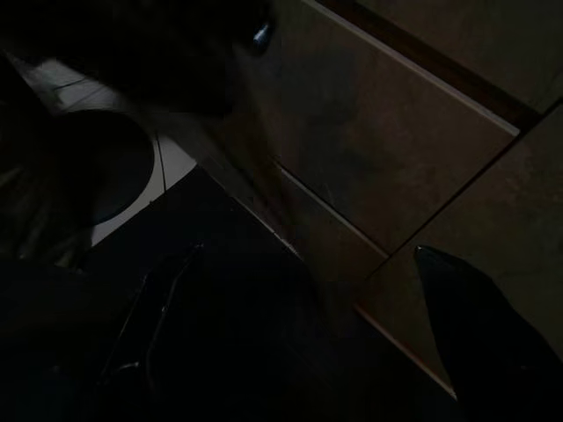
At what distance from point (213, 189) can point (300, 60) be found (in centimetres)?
58.3

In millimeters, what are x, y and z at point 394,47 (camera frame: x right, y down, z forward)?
(76, -107, 236)

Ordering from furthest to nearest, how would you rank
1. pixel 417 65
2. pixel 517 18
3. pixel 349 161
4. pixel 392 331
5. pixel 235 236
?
pixel 235 236, pixel 392 331, pixel 349 161, pixel 417 65, pixel 517 18

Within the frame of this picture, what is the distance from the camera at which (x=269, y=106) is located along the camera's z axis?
39.7cm

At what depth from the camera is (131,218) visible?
2.727 ft

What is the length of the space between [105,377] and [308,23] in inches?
10.95

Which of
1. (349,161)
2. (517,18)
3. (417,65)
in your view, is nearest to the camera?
(517,18)

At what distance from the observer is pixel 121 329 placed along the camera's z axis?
0.232 ft

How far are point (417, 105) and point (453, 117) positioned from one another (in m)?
0.027

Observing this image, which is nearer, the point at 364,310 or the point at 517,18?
the point at 517,18

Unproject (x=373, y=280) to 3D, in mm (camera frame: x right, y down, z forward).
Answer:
(137, 111, 524)

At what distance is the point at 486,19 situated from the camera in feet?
0.602

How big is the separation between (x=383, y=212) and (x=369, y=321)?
15.65 inches

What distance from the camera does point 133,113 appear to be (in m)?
0.924

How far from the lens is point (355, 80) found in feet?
0.917

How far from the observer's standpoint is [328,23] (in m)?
0.260

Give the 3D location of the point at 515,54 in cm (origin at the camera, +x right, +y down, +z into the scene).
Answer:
(12.4, -8.1, 18.5)

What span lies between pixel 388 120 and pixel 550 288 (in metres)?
0.189

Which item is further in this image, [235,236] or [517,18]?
[235,236]

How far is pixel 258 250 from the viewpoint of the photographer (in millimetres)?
787

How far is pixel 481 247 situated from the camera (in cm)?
30.7

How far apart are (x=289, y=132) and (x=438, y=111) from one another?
0.630ft

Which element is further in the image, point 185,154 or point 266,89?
point 185,154
